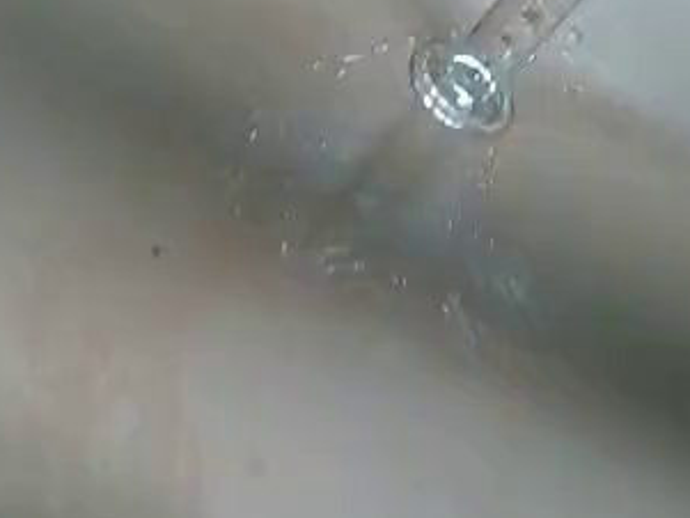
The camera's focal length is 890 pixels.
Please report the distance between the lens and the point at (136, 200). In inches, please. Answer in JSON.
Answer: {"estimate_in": 13.0}
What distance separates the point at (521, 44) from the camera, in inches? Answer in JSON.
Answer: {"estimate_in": 17.5}
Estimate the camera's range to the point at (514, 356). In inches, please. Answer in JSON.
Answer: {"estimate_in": 14.9}
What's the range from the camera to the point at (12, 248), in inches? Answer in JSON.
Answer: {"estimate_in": 11.7}
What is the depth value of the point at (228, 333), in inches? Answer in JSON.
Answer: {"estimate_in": 12.6}
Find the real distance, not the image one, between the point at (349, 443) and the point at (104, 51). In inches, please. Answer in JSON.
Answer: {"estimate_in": 7.4}
